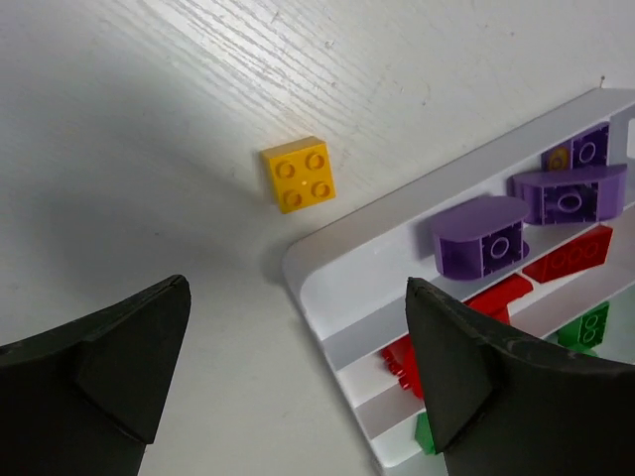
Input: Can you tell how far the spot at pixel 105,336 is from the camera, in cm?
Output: 9
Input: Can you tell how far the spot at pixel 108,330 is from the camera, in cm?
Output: 9
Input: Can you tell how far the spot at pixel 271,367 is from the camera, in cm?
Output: 27
